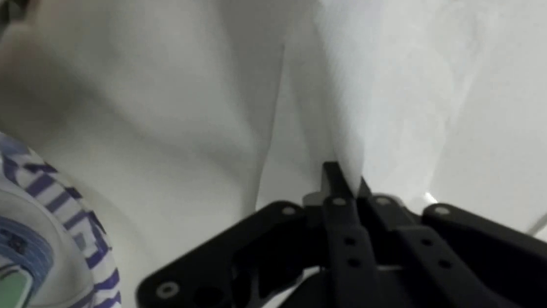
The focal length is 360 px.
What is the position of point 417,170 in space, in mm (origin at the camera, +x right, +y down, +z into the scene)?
(73, 9, 183)

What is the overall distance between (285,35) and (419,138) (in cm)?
8.1

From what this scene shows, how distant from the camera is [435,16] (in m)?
0.156

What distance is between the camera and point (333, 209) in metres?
0.121

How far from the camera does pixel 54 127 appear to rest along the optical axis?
185 mm

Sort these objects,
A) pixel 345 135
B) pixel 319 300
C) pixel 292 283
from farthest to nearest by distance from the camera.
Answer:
1. pixel 345 135
2. pixel 292 283
3. pixel 319 300

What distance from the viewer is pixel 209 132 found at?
7.17 inches

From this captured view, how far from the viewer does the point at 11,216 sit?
7.17 inches

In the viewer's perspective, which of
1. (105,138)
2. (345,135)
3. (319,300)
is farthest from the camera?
(105,138)

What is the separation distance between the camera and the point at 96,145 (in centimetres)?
18.8

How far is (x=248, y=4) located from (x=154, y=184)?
105 millimetres

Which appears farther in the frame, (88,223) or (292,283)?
(88,223)

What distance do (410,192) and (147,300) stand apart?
0.146 m

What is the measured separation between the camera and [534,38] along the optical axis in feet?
0.518

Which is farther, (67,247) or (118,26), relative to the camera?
(67,247)

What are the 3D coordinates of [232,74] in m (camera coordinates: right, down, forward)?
(-0.020, -0.038, 0.170)

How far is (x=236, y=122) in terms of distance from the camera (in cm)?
17.9

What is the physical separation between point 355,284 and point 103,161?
0.158m

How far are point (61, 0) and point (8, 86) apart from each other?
53 millimetres

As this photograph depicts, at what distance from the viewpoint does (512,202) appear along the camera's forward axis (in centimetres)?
18.9

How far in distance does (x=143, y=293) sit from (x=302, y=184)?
0.115 m

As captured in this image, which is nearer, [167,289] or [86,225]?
[167,289]

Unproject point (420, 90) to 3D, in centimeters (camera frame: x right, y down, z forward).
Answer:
(6.8, -3.0, 16.7)
